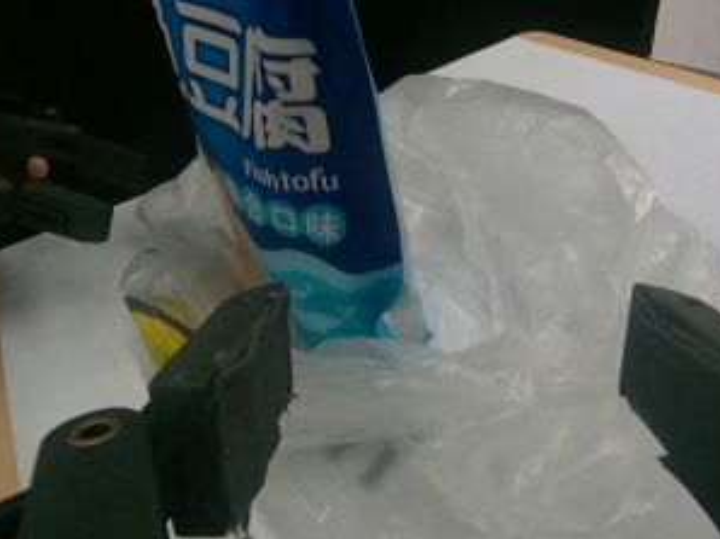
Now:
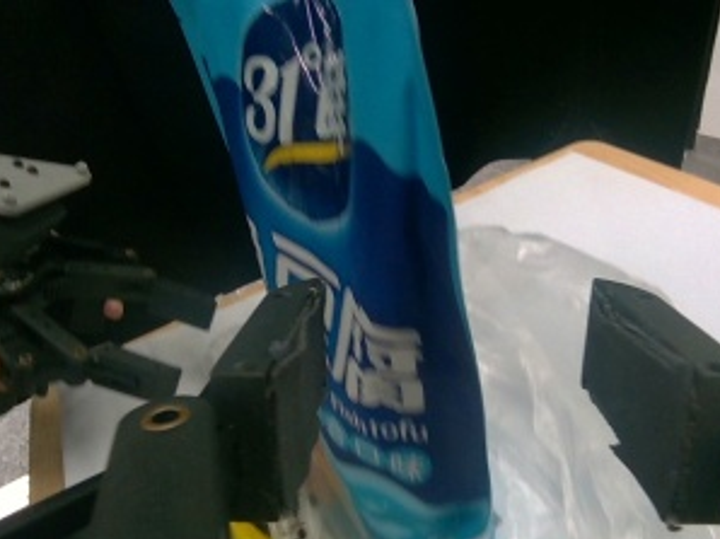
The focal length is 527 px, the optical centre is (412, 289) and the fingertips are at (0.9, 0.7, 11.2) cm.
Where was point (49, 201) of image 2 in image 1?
out of view
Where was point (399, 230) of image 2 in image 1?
out of view
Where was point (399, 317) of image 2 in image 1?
[294, 28]
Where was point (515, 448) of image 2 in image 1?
[447, 273]
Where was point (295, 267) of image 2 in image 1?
[202, 32]
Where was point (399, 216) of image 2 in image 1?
out of view
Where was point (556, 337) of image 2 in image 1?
[484, 162]
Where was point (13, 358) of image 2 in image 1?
out of view
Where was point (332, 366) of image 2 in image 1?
[242, 122]
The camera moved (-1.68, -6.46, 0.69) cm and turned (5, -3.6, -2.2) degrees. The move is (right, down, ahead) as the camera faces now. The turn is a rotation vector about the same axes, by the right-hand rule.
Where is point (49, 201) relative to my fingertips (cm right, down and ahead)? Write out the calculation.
Match in image 1: out of view, so can't triangulate
Estimated depth ≈ 26.0 cm
Right of the camera ≈ -18.1 cm
Down from the camera ≈ -4.4 cm
From the fingertips = (right, down, depth) - fingertips = (-18.1, -4.4, 26.0) - (0.9, 0.7, 11.2) = (-19.0, -5.1, 14.8) cm
Would the fingertips close on that exact spot? no
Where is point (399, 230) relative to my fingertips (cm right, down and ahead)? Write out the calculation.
Match in image 1: out of view, so can't triangulate
Estimated depth ≈ 12.6 cm
Right of the camera = (x - centre x) × depth / focal length = (399 - 412) × 12.6 / 527 = -0.3 cm
Down from the camera = (y - centre y) × depth / focal length = (230 - 289) × 12.6 / 527 = -1.4 cm
From the fingertips = (right, down, depth) - fingertips = (-0.3, -1.4, 12.6) - (0.9, 0.7, 11.2) = (-1.2, -2.1, 1.4) cm
Would the fingertips close on that exact spot? no
